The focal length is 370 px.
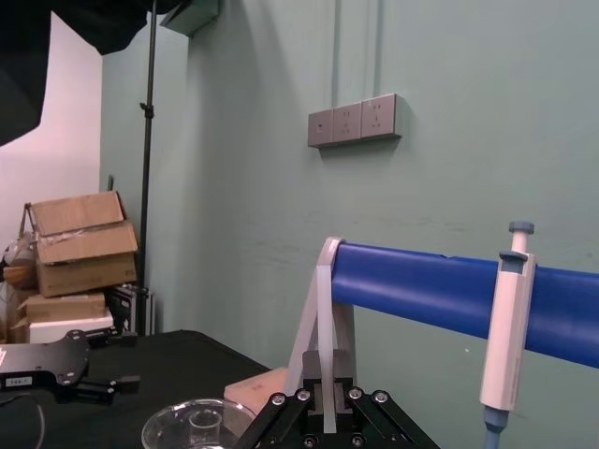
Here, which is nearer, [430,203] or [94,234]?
[430,203]

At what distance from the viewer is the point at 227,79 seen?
135.3 centimetres

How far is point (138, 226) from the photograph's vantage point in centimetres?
202.2

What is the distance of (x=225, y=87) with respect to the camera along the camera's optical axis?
136.3 centimetres

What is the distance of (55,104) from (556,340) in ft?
9.596

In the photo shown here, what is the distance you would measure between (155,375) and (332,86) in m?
0.789

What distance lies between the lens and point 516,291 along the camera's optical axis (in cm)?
27.7

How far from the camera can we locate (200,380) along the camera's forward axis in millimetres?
637

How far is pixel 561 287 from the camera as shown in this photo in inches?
11.20

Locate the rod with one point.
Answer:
(329, 310)

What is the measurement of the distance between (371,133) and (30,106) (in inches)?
42.28

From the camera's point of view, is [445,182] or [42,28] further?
[42,28]

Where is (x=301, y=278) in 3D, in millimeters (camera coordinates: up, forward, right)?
(-135, 1043, -4)

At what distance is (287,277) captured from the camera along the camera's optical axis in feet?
3.568

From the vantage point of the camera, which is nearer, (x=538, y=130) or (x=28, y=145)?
(x=538, y=130)

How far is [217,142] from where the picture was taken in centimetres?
139.5

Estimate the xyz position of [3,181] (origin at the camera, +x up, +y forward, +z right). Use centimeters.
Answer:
(29.6, 222.0, -182.4)

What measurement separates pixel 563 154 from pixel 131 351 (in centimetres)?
87.4
